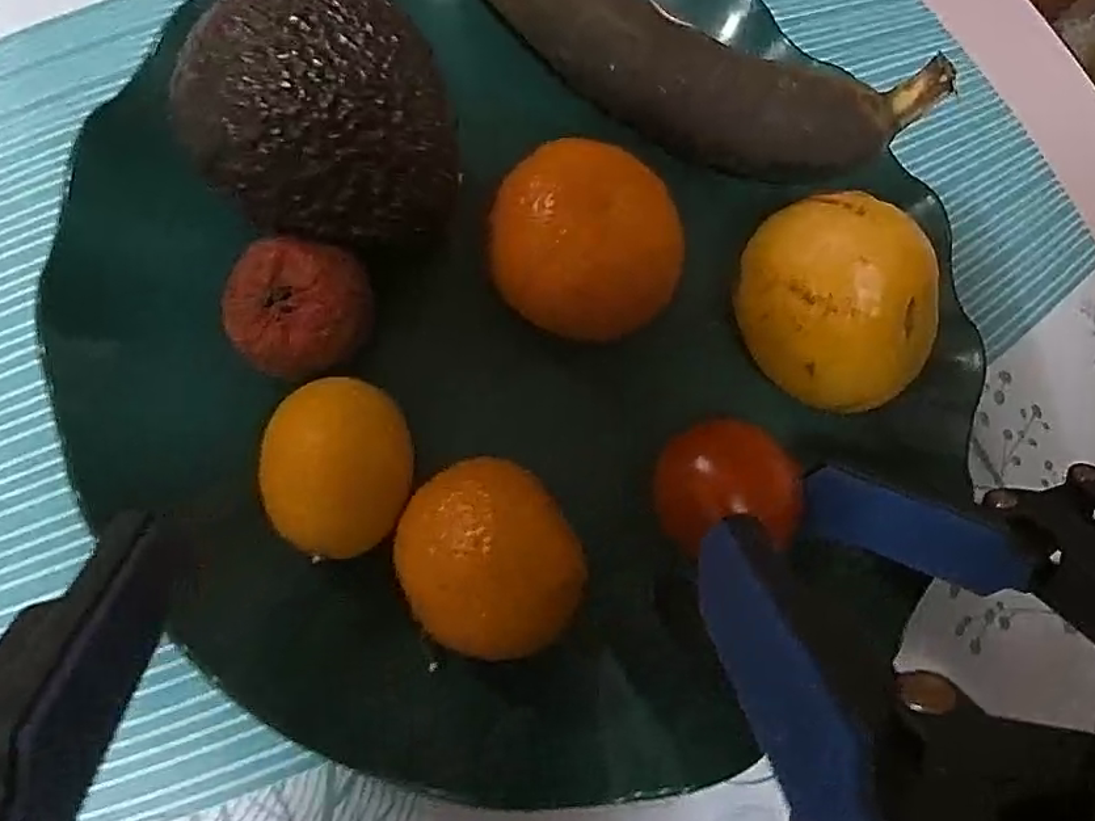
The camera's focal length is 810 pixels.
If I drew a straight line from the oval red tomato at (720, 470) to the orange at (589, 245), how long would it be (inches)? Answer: Straight line: 2.2 inches.
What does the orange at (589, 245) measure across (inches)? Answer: roughly 1.7 inches
